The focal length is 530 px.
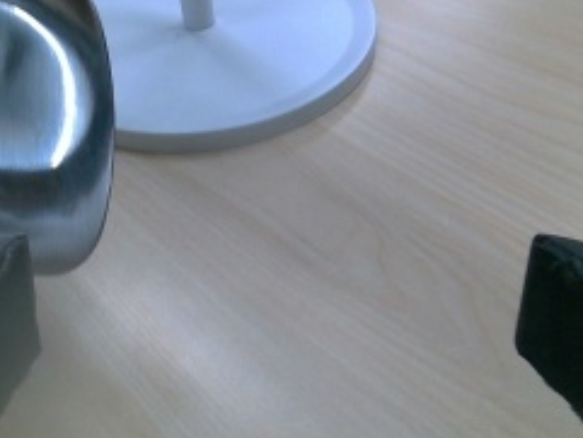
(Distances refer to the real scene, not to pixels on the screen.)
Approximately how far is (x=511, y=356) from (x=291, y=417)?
3.06 inches

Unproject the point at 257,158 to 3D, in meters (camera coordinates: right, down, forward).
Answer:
(-0.017, -0.029, 0.252)

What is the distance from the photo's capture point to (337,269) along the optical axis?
210 mm

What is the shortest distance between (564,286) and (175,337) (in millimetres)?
137

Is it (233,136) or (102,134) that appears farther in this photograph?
(233,136)

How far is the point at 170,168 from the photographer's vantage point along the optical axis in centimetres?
24.7

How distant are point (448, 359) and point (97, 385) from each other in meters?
0.12

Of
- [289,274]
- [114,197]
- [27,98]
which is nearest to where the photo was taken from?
[27,98]

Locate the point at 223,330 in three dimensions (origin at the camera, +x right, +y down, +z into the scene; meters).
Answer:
(-0.025, 0.041, 0.192)

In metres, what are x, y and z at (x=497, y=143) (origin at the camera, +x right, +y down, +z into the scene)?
(0.095, -0.035, 0.258)

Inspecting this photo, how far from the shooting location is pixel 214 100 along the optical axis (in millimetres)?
264

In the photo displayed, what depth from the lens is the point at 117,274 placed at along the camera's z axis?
208 millimetres

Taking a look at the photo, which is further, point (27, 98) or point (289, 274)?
point (289, 274)

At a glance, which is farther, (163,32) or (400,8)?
(400,8)

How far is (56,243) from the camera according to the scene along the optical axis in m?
0.13

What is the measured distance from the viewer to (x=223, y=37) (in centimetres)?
30.3

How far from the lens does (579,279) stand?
0.09 m

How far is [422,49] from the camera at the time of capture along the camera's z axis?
31.0 centimetres

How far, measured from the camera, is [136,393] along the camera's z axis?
0.18 m

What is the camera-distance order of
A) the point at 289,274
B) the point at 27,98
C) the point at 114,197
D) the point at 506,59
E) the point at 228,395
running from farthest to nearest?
the point at 506,59
the point at 114,197
the point at 289,274
the point at 228,395
the point at 27,98

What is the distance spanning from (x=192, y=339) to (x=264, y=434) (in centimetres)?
4.3

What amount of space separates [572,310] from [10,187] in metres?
0.12

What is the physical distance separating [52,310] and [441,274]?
5.97 inches
